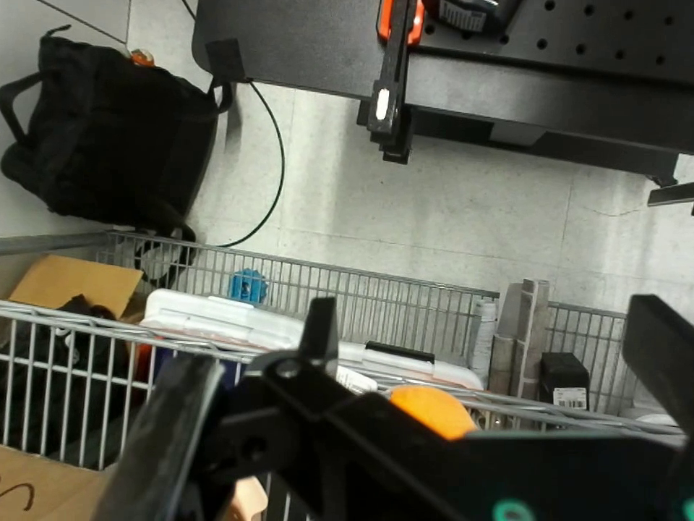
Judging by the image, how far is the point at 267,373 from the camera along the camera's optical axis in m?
0.114

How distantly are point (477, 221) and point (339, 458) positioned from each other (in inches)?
41.87

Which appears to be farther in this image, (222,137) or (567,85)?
(222,137)

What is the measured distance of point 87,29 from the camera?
42.85 inches

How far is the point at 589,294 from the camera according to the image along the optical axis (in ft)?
3.495

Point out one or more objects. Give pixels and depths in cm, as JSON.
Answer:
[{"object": "orange ball", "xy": [432, 409], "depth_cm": 37.7}, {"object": "black table", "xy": [577, 95], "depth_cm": 34.8}]

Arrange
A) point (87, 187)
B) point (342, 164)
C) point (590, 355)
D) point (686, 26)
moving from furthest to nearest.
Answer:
1. point (342, 164)
2. point (590, 355)
3. point (87, 187)
4. point (686, 26)

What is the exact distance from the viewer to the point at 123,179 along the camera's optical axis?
97.0 cm

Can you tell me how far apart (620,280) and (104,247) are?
109.2cm

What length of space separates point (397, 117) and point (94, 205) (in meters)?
0.742

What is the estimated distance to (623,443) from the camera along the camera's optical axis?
91 millimetres

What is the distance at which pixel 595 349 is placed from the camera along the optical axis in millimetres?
995

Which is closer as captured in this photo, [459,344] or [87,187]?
[87,187]

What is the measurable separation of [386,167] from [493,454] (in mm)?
1094

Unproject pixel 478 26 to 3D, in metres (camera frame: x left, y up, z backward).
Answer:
(-0.083, 0.149, -0.331)

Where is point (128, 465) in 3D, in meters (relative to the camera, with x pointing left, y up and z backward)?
(0.035, -0.033, -0.089)

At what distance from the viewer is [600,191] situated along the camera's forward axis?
104.0 centimetres

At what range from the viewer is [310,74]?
1.275 ft
